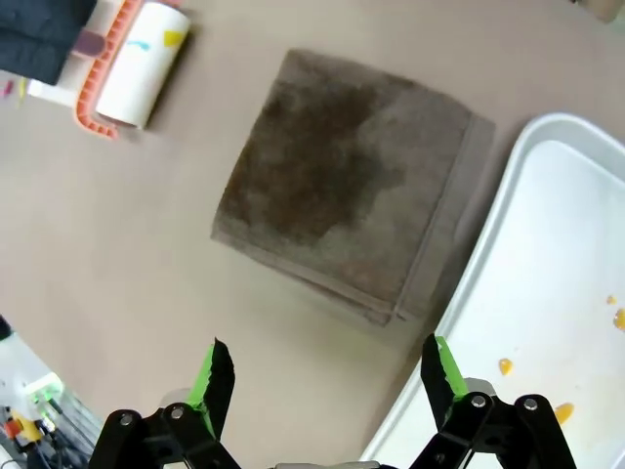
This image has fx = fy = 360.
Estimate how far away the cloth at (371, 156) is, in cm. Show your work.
True size ≈ 16.3 cm
Edge pixels: (316, 285), (405, 78)
Size in pixels = √((405 - 316)² + (285 - 78)²) = 225 px
Distance from the camera = focal length × true size / size in pixels = 360 × 16.3 / 225 = 26.1 cm
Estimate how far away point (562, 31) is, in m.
0.20
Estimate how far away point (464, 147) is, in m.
0.22
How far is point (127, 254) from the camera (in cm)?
30.5
